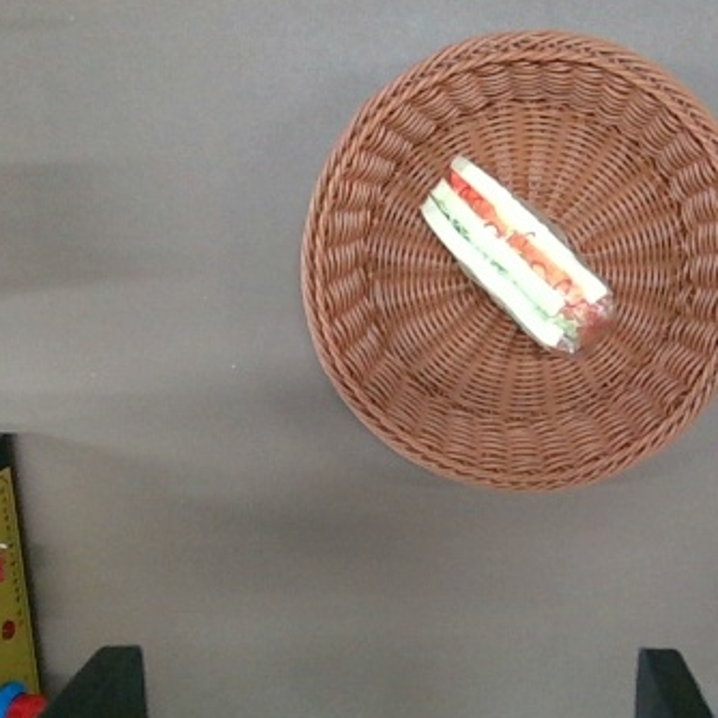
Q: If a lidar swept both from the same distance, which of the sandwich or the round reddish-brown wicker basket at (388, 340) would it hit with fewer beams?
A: The sandwich
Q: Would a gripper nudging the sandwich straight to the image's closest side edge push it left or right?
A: Right
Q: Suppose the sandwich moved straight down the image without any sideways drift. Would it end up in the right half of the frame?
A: Yes
